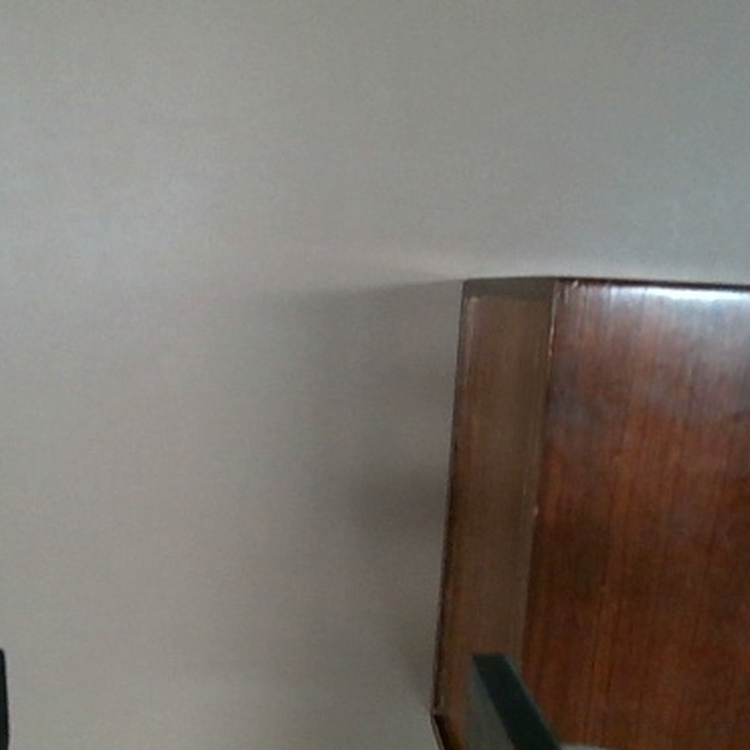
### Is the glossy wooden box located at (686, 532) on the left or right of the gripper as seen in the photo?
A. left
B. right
B.

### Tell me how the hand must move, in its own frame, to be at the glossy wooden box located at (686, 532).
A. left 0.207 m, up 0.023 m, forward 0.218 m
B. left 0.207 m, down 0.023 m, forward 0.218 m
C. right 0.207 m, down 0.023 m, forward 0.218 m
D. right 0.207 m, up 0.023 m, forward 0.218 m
C.

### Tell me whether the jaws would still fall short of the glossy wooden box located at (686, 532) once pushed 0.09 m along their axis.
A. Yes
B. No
A.

